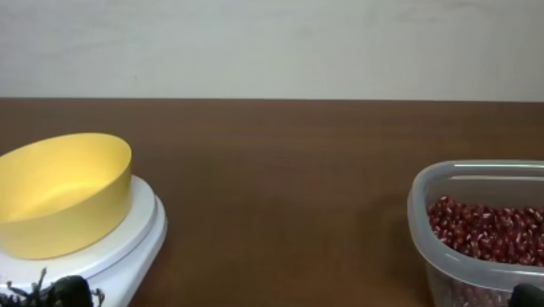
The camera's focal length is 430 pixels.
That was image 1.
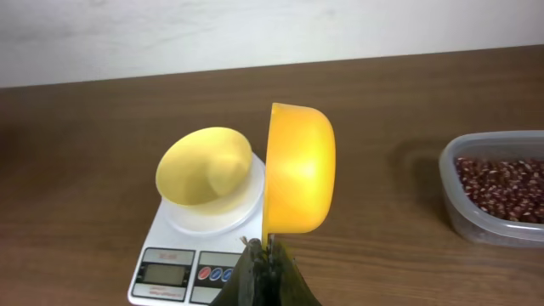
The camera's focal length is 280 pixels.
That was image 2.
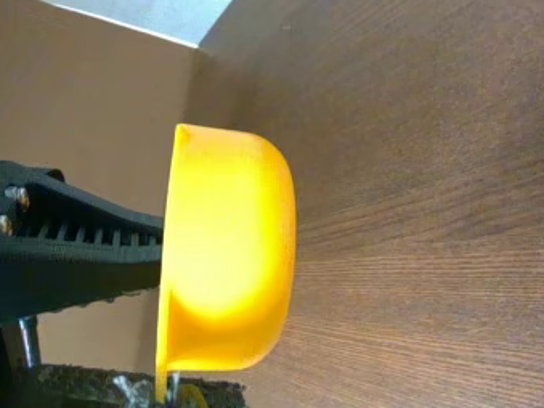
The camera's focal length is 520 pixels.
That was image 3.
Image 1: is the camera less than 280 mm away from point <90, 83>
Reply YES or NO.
NO
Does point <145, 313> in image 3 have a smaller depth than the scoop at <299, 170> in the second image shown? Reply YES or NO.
NO
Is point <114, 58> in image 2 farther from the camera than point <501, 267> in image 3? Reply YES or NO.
YES
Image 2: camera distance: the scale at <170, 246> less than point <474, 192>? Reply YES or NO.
NO
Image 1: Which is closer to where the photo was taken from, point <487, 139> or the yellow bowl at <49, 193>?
yellow bowl at <49, 193>
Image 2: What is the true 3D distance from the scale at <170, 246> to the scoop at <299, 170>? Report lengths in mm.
300
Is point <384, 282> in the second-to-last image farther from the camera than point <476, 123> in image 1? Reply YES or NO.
NO
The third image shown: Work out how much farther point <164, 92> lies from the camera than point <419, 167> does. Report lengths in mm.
585
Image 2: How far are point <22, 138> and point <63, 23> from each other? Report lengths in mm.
265
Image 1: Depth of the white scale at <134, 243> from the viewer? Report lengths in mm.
338
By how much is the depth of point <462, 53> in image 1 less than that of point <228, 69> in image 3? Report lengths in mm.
193
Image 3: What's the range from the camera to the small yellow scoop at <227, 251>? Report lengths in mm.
91
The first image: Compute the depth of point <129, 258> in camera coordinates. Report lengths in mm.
335
